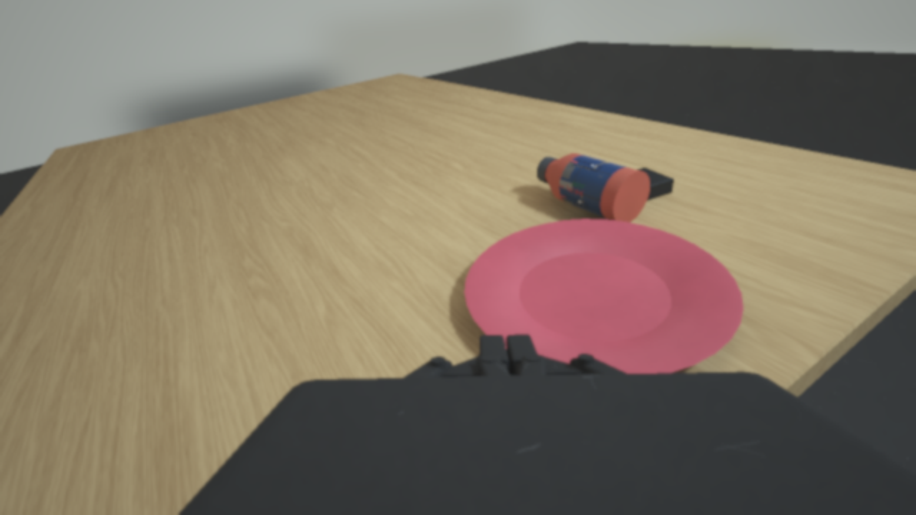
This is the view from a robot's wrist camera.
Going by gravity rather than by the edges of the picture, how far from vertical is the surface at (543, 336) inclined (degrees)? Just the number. 72
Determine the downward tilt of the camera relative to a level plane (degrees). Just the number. 32
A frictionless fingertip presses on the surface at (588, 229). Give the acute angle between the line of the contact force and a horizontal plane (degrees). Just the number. 78
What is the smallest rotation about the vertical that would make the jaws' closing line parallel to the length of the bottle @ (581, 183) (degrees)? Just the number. 55
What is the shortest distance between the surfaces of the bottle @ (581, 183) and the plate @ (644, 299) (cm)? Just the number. 0.6
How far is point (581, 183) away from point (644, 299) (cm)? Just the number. 15.0
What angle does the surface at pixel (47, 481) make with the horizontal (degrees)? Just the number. 0
